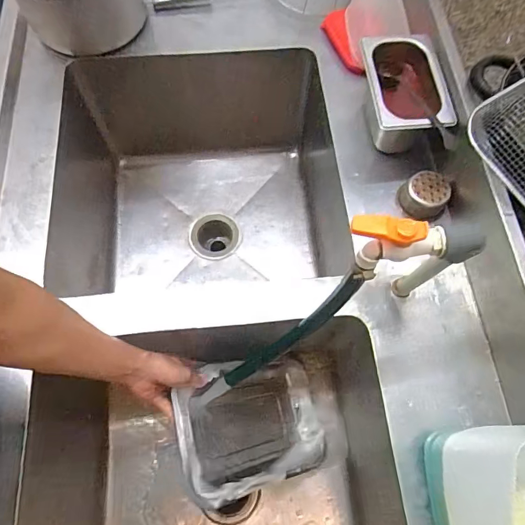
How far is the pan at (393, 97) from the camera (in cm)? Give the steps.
Endpoints: (402, 37), (402, 152)
Actual span ≈ 18.5 cm
Span in the image = 152 - 37 = 115 px
Focal length ≈ 420 px
Depth = focal length * actual span / span in the image = 420 * 18.5 / 115 = 67.6 cm
